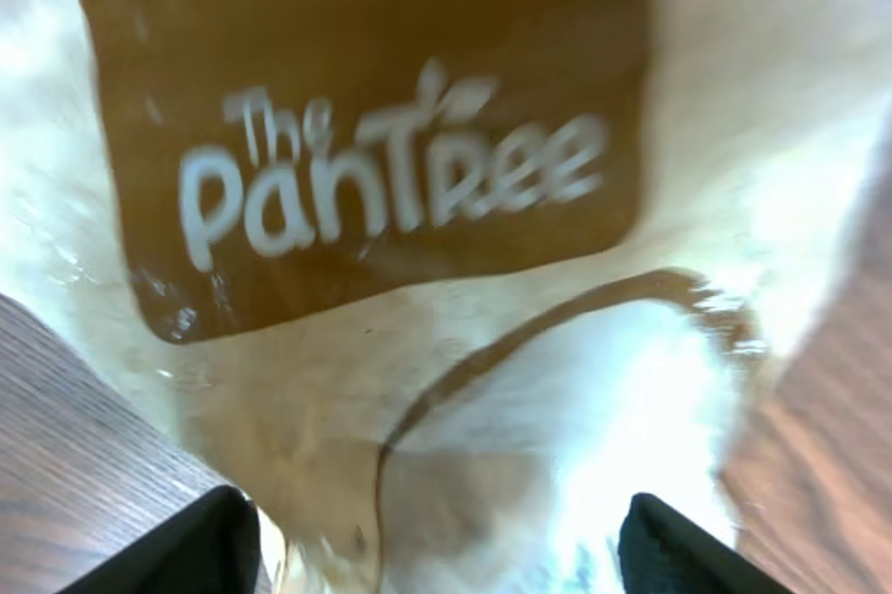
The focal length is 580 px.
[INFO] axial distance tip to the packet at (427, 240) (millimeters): 33
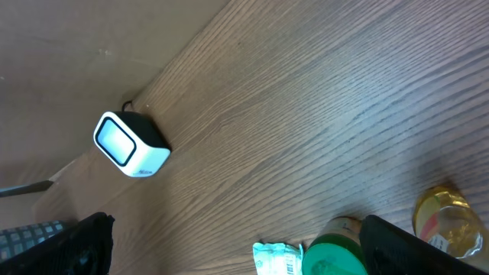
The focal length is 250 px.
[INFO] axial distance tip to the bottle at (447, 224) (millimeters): 83
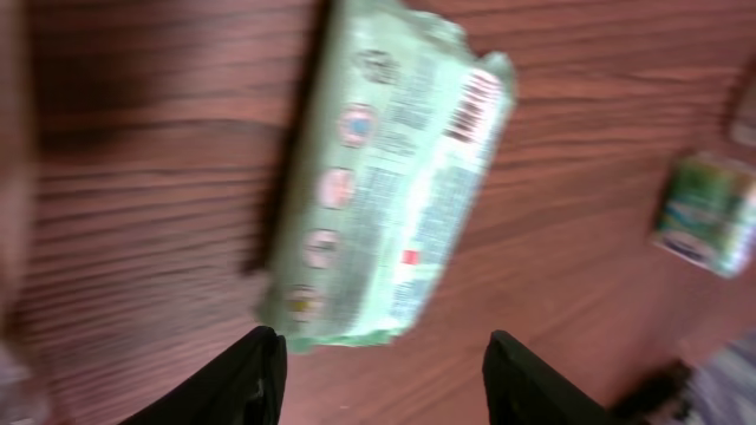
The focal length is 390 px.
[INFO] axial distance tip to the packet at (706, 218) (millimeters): 160
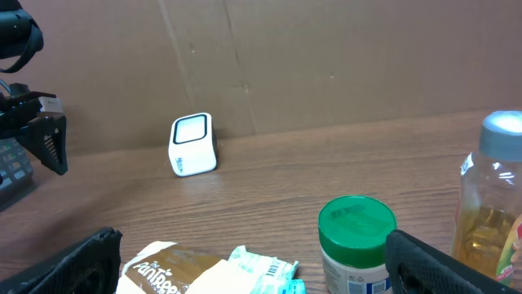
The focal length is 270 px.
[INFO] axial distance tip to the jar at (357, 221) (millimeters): 107
